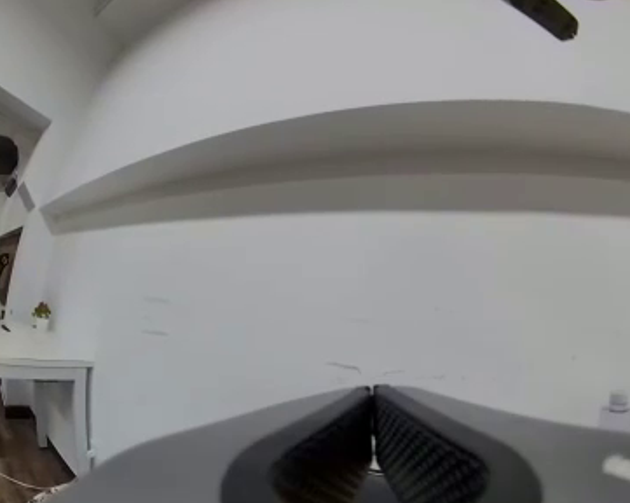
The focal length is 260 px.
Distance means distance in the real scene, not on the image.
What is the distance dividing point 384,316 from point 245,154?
553mm

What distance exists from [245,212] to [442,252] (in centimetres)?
52.5

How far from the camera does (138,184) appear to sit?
3.137 ft

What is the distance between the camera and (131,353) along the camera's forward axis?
2.527ft

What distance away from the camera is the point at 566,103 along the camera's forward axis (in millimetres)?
309

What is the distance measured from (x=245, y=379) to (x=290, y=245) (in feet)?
1.104

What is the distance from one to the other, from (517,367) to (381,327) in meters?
0.276

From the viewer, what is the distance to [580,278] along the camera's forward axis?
1.172 ft

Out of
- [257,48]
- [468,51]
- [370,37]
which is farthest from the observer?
[257,48]

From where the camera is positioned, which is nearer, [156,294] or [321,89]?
[321,89]

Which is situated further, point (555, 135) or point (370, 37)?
point (370, 37)

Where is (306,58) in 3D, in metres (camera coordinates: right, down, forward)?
(-0.038, -0.499, 0.603)

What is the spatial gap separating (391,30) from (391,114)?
0.287m

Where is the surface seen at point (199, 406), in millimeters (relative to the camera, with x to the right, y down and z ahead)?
(-309, 391, 606)

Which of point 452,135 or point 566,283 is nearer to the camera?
point 566,283

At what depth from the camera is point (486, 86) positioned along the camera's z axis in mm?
381

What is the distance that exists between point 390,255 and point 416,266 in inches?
2.36

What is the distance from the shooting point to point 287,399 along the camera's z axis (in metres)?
0.524

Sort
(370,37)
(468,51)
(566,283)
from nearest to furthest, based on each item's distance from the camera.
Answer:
(566,283), (468,51), (370,37)

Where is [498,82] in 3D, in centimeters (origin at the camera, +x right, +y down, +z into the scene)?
(33.1, -32.8, 37.3)

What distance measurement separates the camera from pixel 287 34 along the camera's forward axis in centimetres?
69.4

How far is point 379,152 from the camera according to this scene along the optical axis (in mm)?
604

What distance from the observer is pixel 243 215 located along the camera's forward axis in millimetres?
732
